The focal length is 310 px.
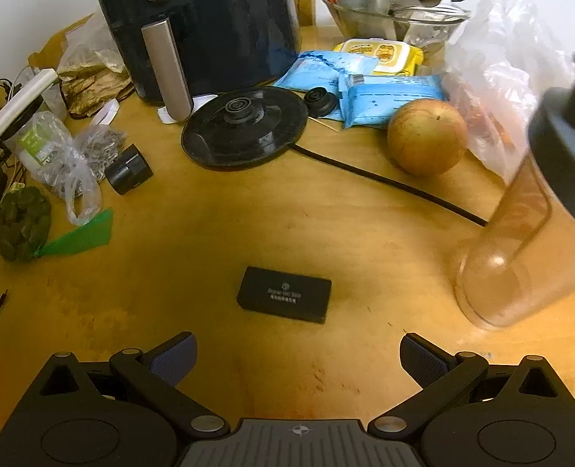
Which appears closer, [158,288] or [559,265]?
[559,265]

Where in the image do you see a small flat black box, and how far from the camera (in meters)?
(285, 294), 0.231 meters

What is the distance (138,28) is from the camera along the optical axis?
0.297 metres

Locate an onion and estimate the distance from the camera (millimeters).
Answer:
[427, 136], 246 millimeters

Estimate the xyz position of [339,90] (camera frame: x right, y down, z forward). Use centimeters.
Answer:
(5.8, -16.6, 33.0)

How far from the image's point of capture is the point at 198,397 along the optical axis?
0.693 feet

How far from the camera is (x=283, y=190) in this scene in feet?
0.995

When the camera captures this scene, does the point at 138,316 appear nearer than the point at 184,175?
Yes

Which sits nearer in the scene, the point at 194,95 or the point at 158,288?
the point at 158,288

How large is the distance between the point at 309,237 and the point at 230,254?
2.83 inches

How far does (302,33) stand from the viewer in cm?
51.4

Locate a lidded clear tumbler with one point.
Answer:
(549, 203)

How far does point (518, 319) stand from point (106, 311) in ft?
1.173

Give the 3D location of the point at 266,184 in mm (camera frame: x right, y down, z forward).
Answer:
(-21, -49, 310)

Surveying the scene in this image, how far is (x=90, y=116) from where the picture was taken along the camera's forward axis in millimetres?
473

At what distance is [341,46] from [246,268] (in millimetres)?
345

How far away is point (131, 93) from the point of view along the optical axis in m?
0.482

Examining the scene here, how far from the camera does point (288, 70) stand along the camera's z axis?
0.403 m

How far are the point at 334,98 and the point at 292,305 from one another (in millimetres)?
250

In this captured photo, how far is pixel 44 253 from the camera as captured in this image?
311 millimetres
